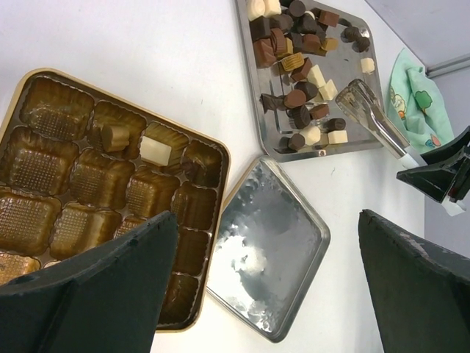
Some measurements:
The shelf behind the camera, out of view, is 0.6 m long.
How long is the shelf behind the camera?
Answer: The shelf behind the camera is 0.6 m long.
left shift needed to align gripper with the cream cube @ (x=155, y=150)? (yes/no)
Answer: yes
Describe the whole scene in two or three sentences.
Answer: A white table holds a brown tray divided into compartments, an empty grey metal tray, and another grey tray with many small brown, tan and cream pieces on it. A dark gripper holding a clear tool reaches in from the right, near a green cloth. Two large dark fingers show at the bottom of the picture.
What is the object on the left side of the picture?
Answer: It is a brown tray divided into square compartments.
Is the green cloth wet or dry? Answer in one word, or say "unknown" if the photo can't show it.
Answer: Unknown
